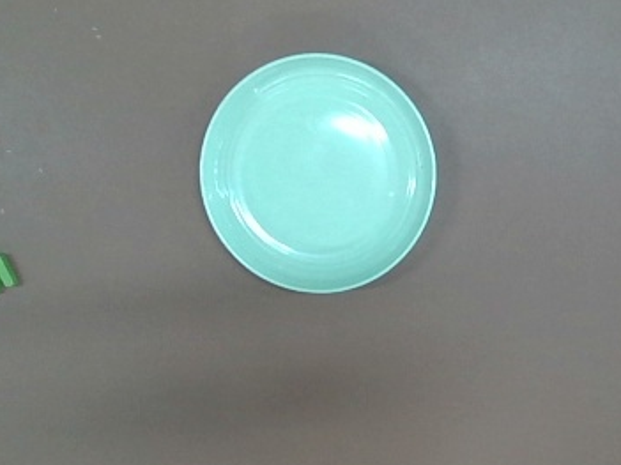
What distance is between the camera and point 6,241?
2.152 ft

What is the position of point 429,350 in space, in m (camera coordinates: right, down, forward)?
(0.108, 0.108, 0.611)

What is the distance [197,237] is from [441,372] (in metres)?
0.252

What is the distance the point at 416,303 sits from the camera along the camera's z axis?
0.609m

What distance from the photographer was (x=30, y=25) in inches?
24.85

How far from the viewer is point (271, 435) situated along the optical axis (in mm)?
640

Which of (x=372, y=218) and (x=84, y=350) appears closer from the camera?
(x=372, y=218)

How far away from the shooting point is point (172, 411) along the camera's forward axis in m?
0.651

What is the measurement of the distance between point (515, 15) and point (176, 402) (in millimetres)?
459

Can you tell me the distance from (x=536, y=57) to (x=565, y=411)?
1.038 feet

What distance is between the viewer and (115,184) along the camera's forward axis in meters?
0.636

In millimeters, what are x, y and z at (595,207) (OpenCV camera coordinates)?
(249, -22, 578)

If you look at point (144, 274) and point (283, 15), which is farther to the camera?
point (144, 274)

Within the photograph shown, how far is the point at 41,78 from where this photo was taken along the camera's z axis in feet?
2.083

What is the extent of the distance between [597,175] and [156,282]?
403mm

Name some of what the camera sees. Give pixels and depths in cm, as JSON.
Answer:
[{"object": "green plate", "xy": [317, 174], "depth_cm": 60.6}]

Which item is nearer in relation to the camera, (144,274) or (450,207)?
(450,207)

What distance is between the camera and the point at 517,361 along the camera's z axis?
1.970ft
